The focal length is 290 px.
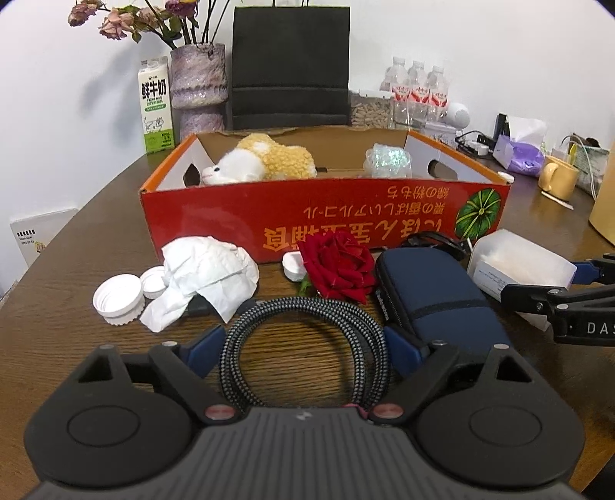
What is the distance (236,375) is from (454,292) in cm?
13.7

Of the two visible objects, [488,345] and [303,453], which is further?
[488,345]

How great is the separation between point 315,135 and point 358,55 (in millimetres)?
417

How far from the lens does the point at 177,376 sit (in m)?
0.073

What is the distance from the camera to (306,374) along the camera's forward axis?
0.493 feet

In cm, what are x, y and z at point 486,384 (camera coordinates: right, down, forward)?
(5.0, 3.5, 6.2)

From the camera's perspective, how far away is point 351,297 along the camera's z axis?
7.17 inches

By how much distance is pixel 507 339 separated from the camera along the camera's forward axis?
5.40 inches

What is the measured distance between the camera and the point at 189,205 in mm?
185

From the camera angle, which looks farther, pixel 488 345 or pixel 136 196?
pixel 136 196

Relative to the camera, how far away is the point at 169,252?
0.557 feet

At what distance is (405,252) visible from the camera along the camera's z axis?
199mm

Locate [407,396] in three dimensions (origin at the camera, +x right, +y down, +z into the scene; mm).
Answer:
(27, 36, 65)

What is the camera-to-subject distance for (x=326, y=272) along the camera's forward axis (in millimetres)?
183

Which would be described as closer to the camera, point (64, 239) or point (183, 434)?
point (183, 434)

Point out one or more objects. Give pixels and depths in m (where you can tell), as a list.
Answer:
- coiled braided cable (303,346)
- milk carton (155,104): 0.521 m
- plush toy (261,161): 0.308 m
- red cardboard box (326,215): 0.210 m
- navy zip case (434,304): 0.156 m

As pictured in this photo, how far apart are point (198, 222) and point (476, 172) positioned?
28.8 centimetres

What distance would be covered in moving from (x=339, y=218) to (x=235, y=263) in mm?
85
